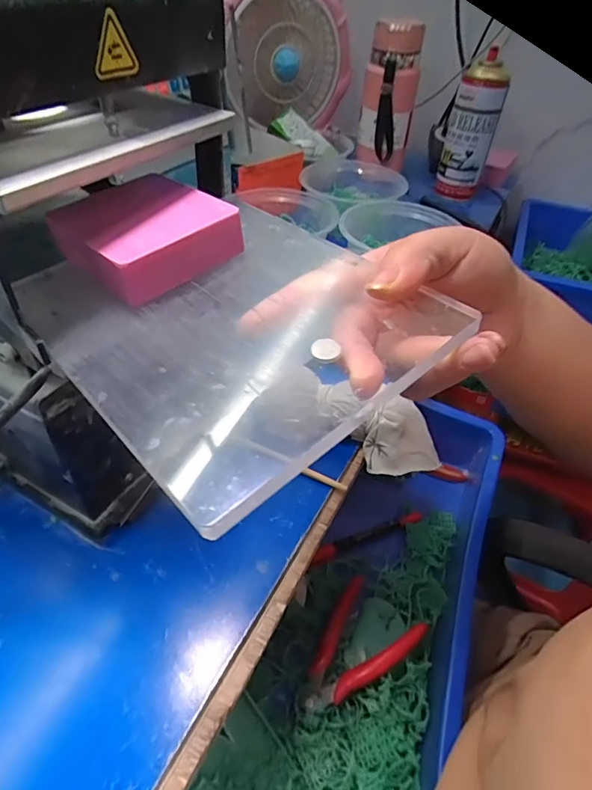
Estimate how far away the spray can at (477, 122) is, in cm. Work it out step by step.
Opposite edges: (496, 45), (450, 197)
Real size ~ 22.3 cm
Size in pixels = sqrt((496 - 450)**2 + (197 - 45)**2) = 159 px
Focal length ~ 470 px
Depth = focal length * real size / size in pixels = 470 * 22.3 / 159 = 65.9 cm
